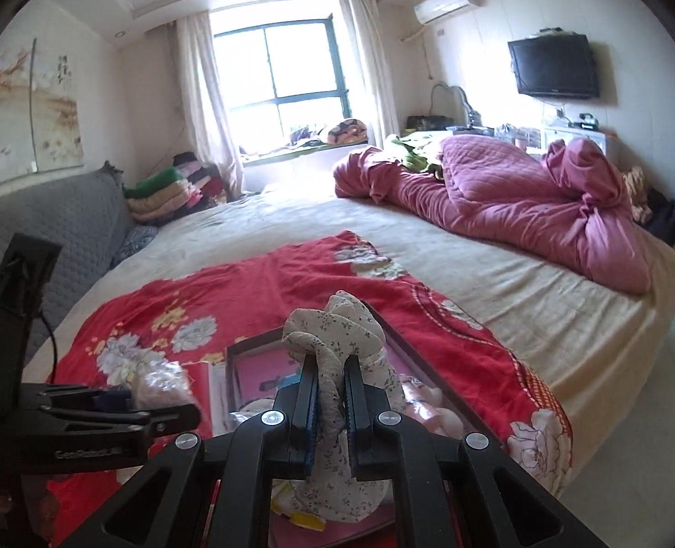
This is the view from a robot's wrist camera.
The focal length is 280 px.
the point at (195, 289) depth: 0.644 metres.
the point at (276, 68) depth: 2.907 metres.
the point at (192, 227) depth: 1.386 metres.
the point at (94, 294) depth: 0.801 metres.
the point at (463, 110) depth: 2.605 metres.
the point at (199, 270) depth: 0.727 metres.
